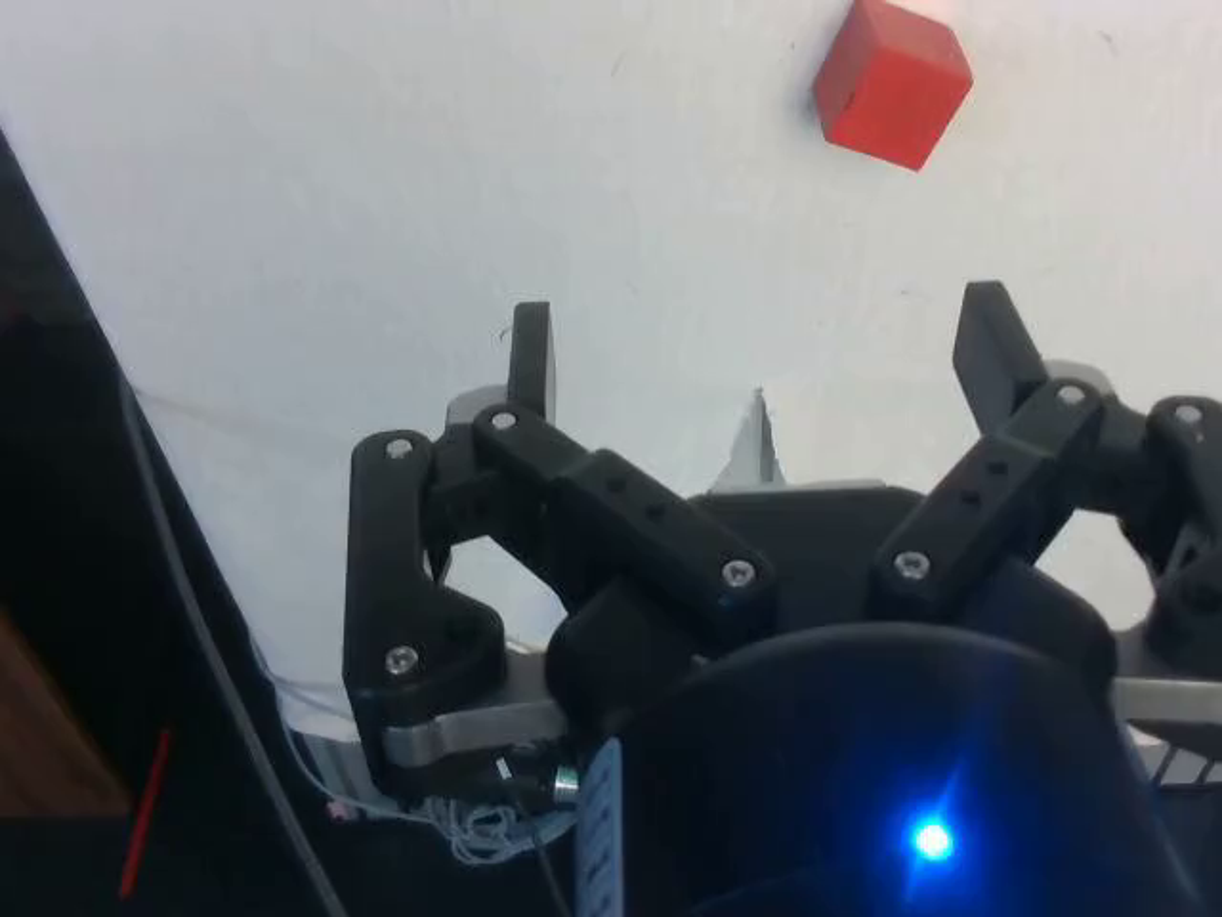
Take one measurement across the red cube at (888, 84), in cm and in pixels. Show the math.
True size ≈ 6.5 cm
Endpoints: (829, 54), (952, 116)
Apparent size = √((952 - 829)² + (116 - 54)²) = 138 px
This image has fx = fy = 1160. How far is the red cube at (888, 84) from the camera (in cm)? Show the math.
Depth = focal length · true size / apparent size = 1160 · 6.5 / 138 = 54.6 cm
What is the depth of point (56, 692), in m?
1.553
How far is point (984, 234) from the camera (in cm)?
62.2
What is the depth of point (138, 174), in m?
0.593
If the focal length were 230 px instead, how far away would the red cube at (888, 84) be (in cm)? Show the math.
Depth = focal length · true size / apparent size = 230 · 6.5 / 138 = 10.8 cm
